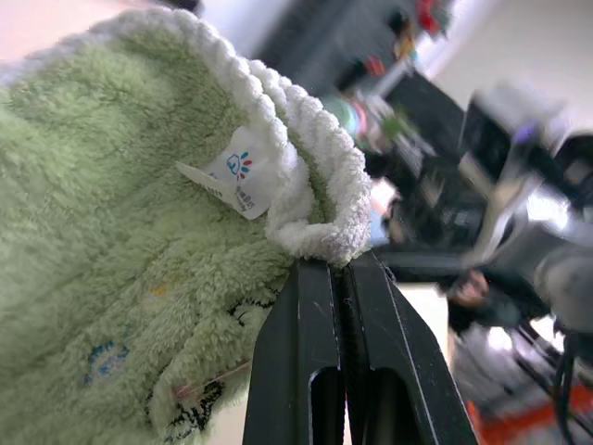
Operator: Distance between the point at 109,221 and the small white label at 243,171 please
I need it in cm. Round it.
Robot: 5 cm
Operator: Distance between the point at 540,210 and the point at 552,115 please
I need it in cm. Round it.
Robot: 8 cm
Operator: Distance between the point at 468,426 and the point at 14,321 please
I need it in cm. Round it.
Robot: 12 cm
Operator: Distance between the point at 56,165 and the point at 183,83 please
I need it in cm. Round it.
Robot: 5 cm
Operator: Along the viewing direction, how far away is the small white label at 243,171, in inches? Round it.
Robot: It's about 4 in away.
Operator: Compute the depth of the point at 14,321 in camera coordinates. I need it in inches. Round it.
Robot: Somewhere near 4 in.
